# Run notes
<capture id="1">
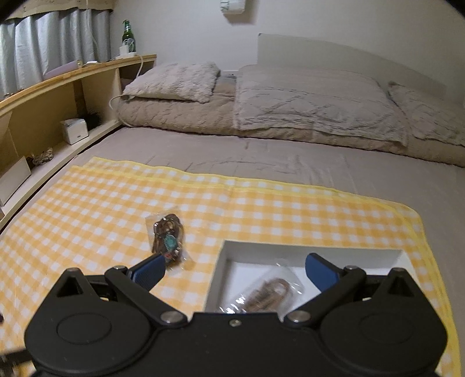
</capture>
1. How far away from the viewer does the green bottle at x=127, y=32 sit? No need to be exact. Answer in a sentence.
In this image, the depth of the green bottle at x=127, y=32 is roughly 80 cm.
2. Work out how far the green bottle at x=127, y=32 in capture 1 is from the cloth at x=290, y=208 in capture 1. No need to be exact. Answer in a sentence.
The distance of the green bottle at x=127, y=32 in capture 1 from the cloth at x=290, y=208 in capture 1 is about 125 cm.
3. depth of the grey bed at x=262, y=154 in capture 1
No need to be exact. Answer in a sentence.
The range from the camera to the grey bed at x=262, y=154 in capture 1 is 65 cm.
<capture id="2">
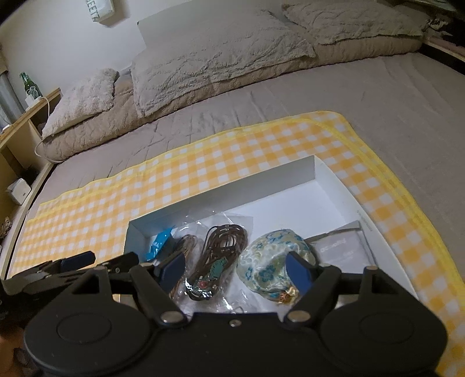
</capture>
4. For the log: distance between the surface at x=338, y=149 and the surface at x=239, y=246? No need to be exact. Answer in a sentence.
The real-world distance between the surface at x=338, y=149 and the surface at x=239, y=246 is approximately 26 cm.
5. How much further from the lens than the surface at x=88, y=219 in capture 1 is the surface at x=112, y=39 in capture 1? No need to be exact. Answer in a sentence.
Taking the surface at x=88, y=219 in capture 1 as the reference, the surface at x=112, y=39 in capture 1 is farther away by 46 cm.
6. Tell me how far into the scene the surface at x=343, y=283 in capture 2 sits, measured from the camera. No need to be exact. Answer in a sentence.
The surface at x=343, y=283 in capture 2 lies at roughly 8 cm from the camera.
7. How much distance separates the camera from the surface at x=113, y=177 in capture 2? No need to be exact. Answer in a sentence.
The estimated depth of the surface at x=113, y=177 in capture 2 from the camera is 52 cm.
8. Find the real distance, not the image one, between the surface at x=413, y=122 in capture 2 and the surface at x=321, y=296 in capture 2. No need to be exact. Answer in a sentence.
The surface at x=413, y=122 in capture 2 and the surface at x=321, y=296 in capture 2 are 54 cm apart.
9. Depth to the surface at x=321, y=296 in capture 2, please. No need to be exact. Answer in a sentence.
The picture puts the surface at x=321, y=296 in capture 2 at a depth of 7 cm.
